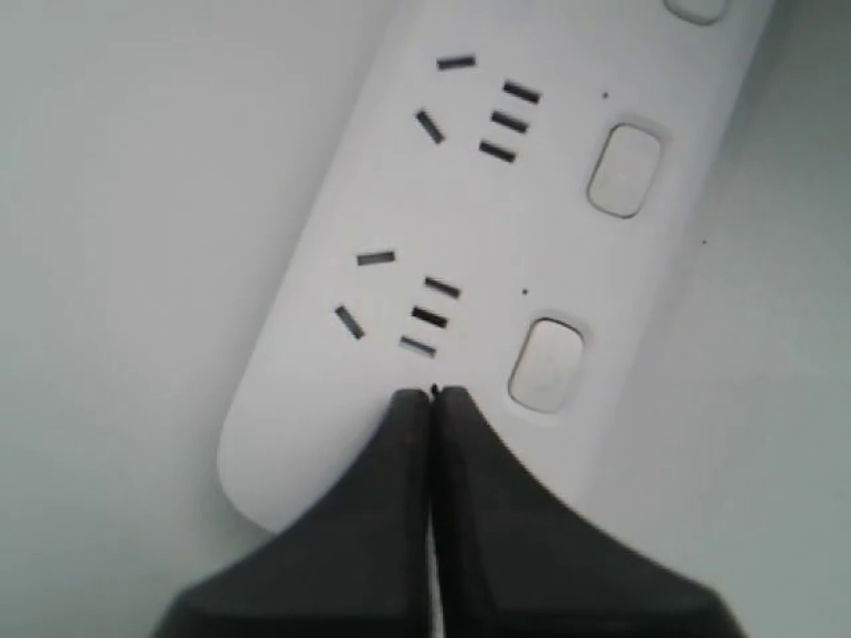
**whats the distance gripper tips -> the power strip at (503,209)
I need it in metres.**
0.053

